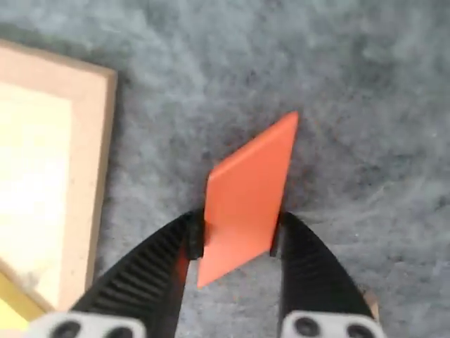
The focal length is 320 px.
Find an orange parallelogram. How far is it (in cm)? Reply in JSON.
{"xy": [245, 203], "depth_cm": 11.5}
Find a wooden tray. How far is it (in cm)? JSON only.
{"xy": [88, 190], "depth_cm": 11.6}
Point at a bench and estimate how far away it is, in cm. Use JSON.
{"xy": [351, 84], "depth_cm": 10.4}
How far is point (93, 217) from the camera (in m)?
0.122
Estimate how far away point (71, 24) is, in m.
0.102
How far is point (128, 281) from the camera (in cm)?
8.9
